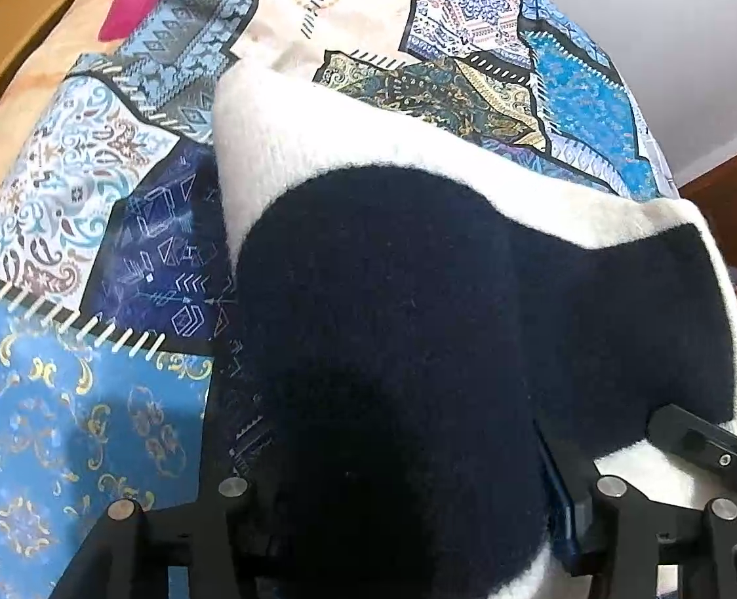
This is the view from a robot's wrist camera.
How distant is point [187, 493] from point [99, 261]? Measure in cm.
12 centimetres

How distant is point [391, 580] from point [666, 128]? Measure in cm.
228 centimetres

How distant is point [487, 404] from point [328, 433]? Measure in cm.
4 centimetres

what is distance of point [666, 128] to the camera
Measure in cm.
151 centimetres

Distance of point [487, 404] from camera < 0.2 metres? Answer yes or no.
yes

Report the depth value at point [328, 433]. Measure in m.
0.09 metres

